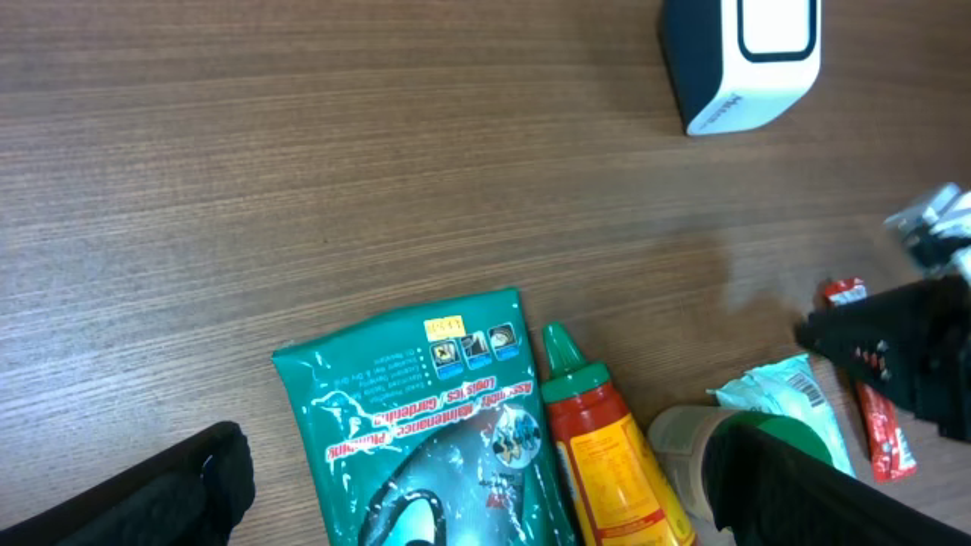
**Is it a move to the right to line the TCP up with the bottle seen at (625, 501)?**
yes

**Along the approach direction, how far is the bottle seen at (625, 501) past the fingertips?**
I'd say 0.106 m.

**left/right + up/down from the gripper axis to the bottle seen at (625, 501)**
It's 0.073 m to the right and 0.146 m down in the gripper's frame.

